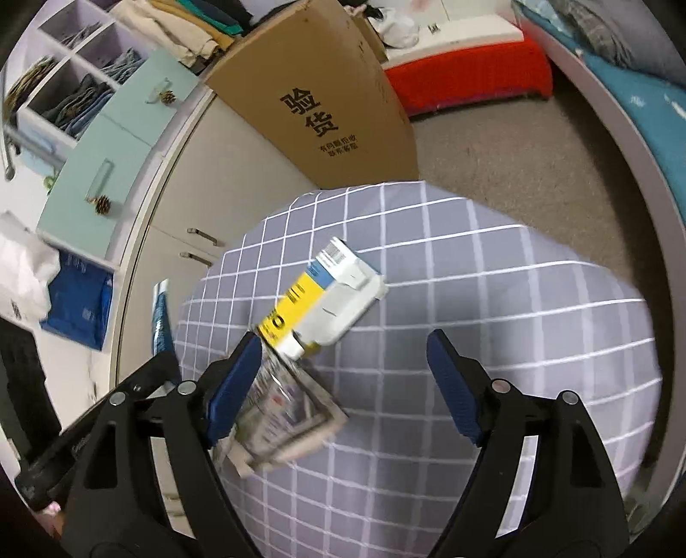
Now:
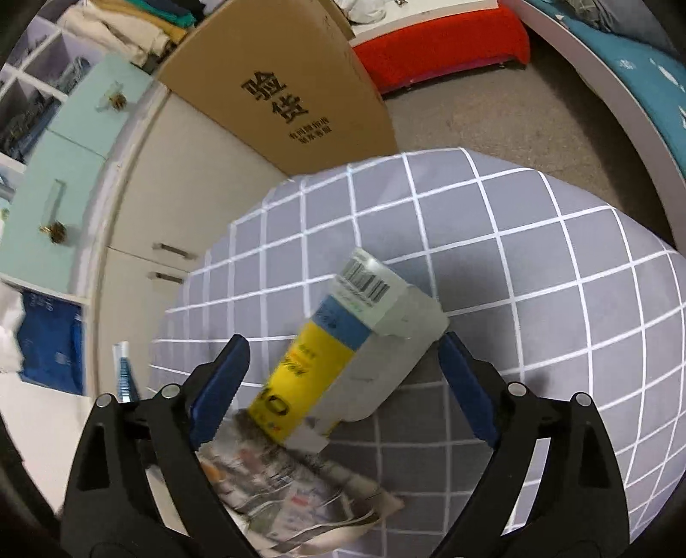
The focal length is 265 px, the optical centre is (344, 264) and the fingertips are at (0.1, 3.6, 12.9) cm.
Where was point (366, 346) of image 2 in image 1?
[332, 289]
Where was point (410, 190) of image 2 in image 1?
[380, 207]
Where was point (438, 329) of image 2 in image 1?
[375, 288]
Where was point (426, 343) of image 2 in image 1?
[368, 296]
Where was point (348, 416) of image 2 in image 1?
[319, 339]
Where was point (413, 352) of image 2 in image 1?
[361, 301]
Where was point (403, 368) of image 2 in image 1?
[356, 311]
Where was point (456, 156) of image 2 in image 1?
[415, 187]
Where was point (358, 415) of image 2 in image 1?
[325, 340]
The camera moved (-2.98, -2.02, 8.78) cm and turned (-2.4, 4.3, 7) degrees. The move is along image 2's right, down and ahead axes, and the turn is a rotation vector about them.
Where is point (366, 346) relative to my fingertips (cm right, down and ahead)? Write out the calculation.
Same point in image 1: (332, 289)
Lens distortion: small
Without the rotation = (332, 289) rotated by (2.4, -4.3, -7) degrees = (315, 280)
Disparity in y = 280 - 346 = -66 px
Pixels from centre = 280 - 264 = 16 px
Depth = (focal length * move down - pixels from centre * move ahead) / disparity = (265 * (-2.02) - 16 * 8.78) / (-66) = (-535.3 - 140.48) / (-66) = -675.78 / (-66) = 10.2 cm
Right of the camera ≈ 0.9 cm
Down from the camera ≈ 3.3 cm
From the fingertips = (right, down, depth) - fingertips = (0.9, 3.3, 10.2) - (0.1, 3.6, 12.9) = (0.8, -0.3, -2.7) cm
If I closed now, would that point be between the fingertips? maybe
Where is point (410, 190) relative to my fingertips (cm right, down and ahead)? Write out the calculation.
Same point in image 1: (380, 207)
Lens distortion: small
Without the rotation = (380, 207) rotated by (2.4, -4.3, -7) degrees = (352, 193)
Disparity in x = 352 - 410 = -58 px
Pixels from centre = 352 - 344 = 8 px
Depth = (focal length * move right - pixels from centre * move ahead) / disparity = (265 * (-2.98) - 8 * 8.78) / (-58) = (-789.7 - 70.24) / (-58) = -859.94 / (-58) = 14.8 cm
Right of the camera ≈ 3.8 cm
Down from the camera ≈ -4.3 cm
From the fingertips = (right, down, depth) - fingertips = (3.8, -4.3, 14.8) - (0.1, 3.6, 12.9) = (3.7, -7.9, 1.9) cm
If I closed now, would that point be between the fingertips? no
